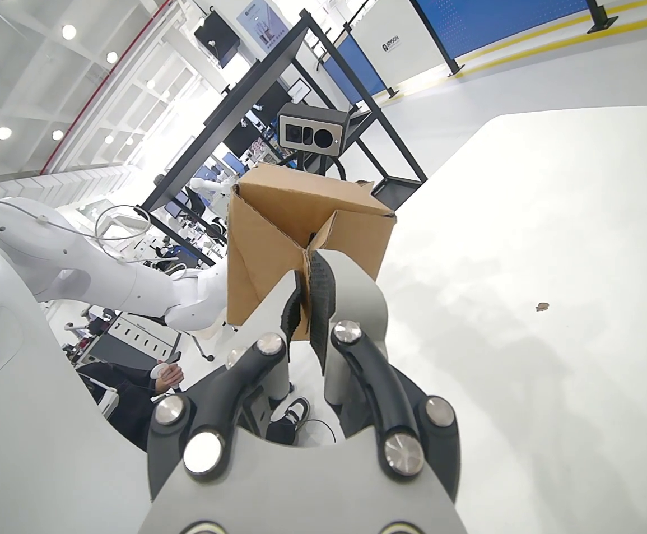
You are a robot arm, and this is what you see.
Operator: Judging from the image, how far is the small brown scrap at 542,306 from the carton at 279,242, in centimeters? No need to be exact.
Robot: 33
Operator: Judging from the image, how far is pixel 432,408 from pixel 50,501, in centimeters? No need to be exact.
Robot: 31
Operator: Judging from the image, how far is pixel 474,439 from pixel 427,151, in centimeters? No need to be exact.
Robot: 210
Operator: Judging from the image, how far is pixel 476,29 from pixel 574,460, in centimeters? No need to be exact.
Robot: 294
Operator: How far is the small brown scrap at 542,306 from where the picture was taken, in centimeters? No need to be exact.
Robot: 32
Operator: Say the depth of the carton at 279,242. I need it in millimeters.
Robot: 144
